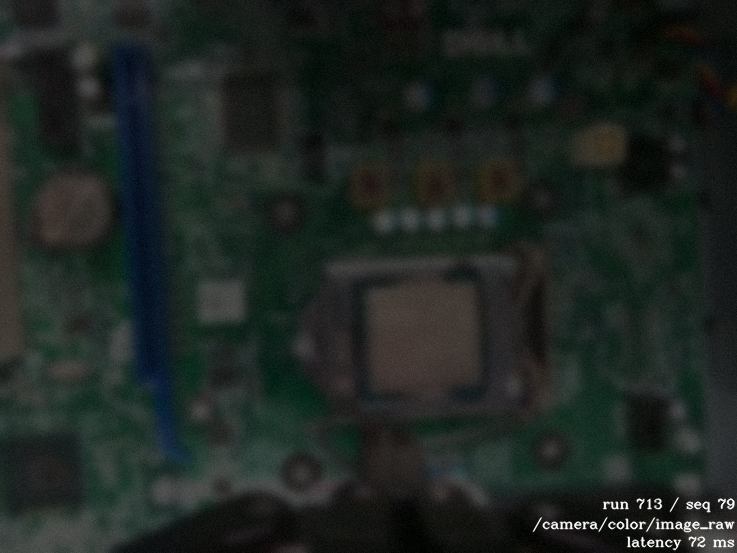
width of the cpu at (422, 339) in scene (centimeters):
3
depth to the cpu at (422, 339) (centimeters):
18
